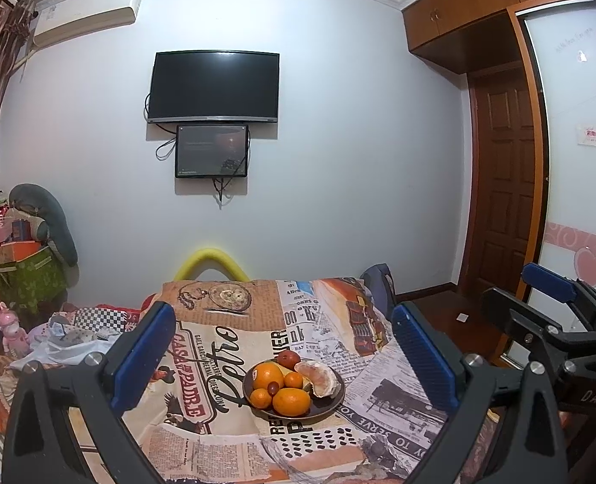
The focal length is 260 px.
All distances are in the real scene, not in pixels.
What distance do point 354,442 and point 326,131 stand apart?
1562 mm

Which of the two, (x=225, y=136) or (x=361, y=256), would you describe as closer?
(x=225, y=136)

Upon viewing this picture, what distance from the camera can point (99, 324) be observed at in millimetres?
726

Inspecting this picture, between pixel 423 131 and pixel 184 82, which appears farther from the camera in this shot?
pixel 423 131

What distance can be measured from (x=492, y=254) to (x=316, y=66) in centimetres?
196.8

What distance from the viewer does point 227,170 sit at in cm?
132.9

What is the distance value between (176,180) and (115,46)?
1023 mm

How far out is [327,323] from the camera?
2.258 feet

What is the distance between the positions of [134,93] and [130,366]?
163.7 cm

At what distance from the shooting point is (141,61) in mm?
1069

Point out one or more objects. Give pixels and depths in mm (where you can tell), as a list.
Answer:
- half-peeled citrus (320,380): 427 mm
- patterned cloth (207,380): 456 mm
- dark plate (329,407): 401 mm
- TV (213,87): 1194 mm
- green bag (24,282)
- small dark red fruit (272,387): 393 mm

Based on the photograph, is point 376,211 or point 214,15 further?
point 376,211

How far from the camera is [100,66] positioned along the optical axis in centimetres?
97.9

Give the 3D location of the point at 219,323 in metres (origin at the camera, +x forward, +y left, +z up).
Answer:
(0.651, 0.205, -0.216)

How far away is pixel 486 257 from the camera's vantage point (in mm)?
1809

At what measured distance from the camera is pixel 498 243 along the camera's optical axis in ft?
5.500

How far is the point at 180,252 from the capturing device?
1430 mm

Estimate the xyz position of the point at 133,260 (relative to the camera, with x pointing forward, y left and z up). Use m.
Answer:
(1.345, 0.979, -0.124)
